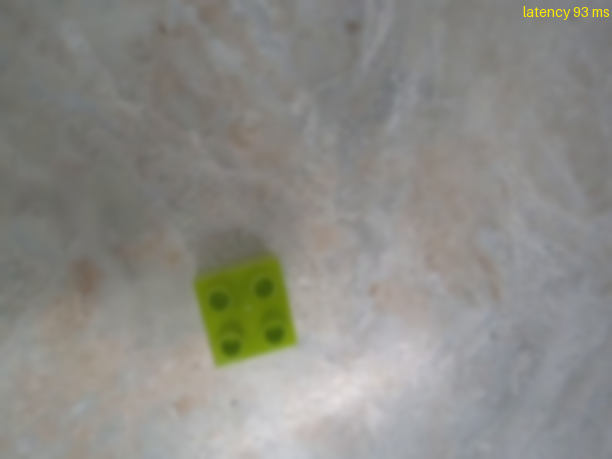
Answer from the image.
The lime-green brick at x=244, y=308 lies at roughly 5 inches from the camera.
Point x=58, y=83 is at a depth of 5 inches.
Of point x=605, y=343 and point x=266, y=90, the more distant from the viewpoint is point x=605, y=343.
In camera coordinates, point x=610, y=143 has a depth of 7 inches.
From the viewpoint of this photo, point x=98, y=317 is 5 inches away.
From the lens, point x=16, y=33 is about 5 inches away.
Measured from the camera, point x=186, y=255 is 5 inches away.
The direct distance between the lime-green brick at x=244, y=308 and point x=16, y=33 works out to 4 inches.
